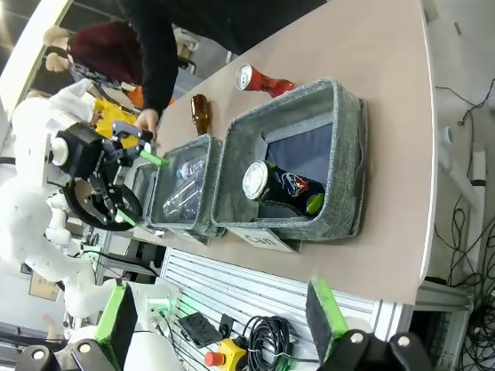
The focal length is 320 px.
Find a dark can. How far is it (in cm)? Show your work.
Position in the image: (283, 189)
Opposite edges: (278, 204), (289, 173)
Size in the image = sqrt((289 - 278)^2 + (204 - 173)^2) = 33 px
True size: about 4.7 cm
Distance = focal length * true size / size in the image = 320 * 4.7 / 33 = 45.6 cm
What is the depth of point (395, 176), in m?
0.391
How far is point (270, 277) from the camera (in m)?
0.764
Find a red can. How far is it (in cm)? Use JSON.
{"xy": [264, 80], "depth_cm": 57.7}
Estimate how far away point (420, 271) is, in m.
0.329
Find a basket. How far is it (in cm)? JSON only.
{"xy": [345, 157], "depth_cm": 40.4}
